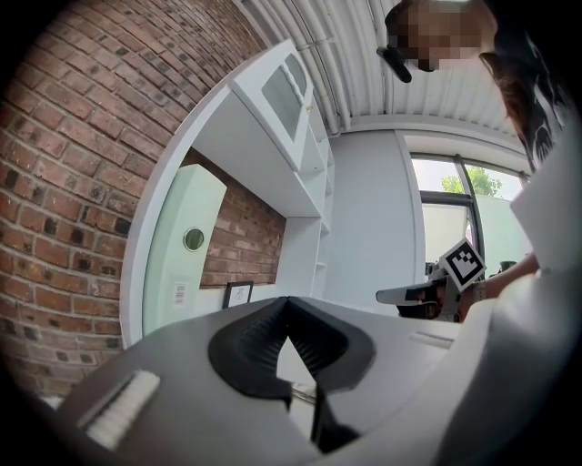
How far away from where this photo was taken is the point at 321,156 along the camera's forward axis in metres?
0.728

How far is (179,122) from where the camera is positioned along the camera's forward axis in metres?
0.317

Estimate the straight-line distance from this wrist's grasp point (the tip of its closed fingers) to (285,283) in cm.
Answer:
69.6

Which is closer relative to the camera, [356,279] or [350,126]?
[356,279]

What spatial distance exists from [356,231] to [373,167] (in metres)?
0.792

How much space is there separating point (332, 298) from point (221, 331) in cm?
129.1

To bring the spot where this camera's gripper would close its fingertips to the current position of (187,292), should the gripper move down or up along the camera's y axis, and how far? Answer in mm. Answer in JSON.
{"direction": "down", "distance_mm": 21}

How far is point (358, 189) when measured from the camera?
1316 millimetres

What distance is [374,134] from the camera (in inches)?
55.50

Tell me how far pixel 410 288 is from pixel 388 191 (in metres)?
1.391

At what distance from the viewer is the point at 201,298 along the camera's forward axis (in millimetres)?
385

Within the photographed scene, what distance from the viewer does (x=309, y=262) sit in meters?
0.735

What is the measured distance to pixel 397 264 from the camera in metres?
0.996

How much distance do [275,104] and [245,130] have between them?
0.413 feet

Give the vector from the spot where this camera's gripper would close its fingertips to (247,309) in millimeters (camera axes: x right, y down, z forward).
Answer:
(-36, 0, -27)

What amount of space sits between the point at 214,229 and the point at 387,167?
1.713 meters

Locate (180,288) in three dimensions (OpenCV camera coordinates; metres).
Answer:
(-0.125, 0.066, 0.127)

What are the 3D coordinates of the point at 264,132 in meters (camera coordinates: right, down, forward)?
(-0.059, -0.235, 0.281)

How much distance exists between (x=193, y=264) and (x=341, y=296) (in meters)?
1.256

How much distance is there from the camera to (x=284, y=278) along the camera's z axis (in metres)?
0.774

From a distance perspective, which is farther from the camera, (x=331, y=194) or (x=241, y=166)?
(x=331, y=194)

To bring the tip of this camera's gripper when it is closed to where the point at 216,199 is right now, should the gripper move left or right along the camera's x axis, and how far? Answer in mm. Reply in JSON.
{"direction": "left", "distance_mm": 107}

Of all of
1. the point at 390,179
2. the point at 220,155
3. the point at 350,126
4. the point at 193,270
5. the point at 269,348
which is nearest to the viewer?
the point at 269,348

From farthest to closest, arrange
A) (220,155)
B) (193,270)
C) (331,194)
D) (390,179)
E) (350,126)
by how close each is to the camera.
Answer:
(350,126), (390,179), (331,194), (220,155), (193,270)

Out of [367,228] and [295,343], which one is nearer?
[295,343]

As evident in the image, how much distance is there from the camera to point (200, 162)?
422mm

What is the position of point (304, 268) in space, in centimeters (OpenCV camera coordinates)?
(8.3, 20.2, 73.9)
